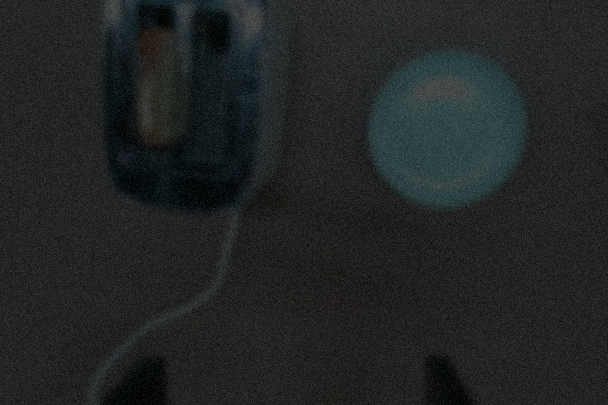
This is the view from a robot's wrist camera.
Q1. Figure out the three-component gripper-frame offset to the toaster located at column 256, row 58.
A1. Left 5.3 cm / up 16.8 cm / forward 24.9 cm.

